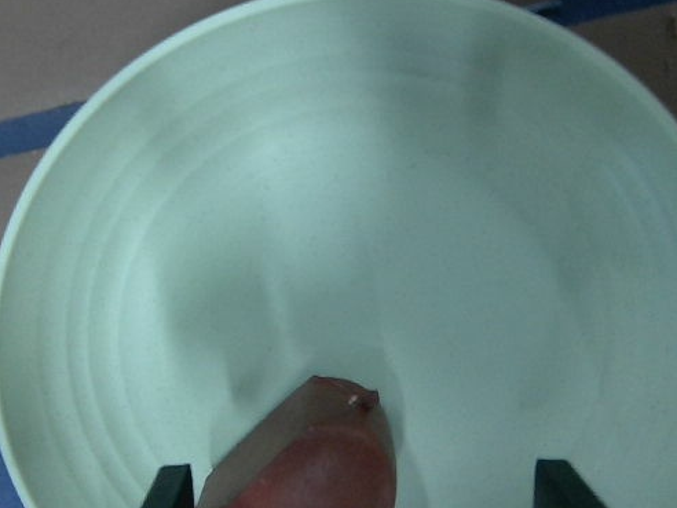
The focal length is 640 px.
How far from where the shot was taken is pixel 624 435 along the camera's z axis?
0.189m

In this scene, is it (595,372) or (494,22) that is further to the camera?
(595,372)

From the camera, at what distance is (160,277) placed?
0.593 ft

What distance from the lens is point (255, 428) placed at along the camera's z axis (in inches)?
7.34

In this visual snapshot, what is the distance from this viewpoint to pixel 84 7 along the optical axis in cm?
17.1

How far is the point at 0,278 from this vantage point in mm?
160

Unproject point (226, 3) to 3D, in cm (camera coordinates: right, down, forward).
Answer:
(-3.0, -6.8, 17.2)

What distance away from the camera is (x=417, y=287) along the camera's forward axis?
0.607 feet

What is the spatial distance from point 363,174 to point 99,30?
0.270ft

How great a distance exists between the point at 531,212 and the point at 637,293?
0.036m

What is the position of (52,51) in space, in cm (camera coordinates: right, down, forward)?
(-7.9, -5.6, 17.3)

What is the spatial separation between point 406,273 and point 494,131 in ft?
0.150

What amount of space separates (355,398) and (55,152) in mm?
101

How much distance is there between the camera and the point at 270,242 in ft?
0.595

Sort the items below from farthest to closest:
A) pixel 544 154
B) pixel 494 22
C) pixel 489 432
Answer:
1. pixel 489 432
2. pixel 544 154
3. pixel 494 22

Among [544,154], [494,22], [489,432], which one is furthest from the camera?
[489,432]

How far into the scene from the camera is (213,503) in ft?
0.541

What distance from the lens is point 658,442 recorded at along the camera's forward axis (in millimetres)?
184

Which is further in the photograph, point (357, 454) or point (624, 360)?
point (624, 360)

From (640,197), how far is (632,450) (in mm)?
74

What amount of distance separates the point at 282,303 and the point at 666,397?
11.1 cm

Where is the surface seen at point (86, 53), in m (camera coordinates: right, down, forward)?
(-0.070, -0.055, 0.173)

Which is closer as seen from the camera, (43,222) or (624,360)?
(43,222)
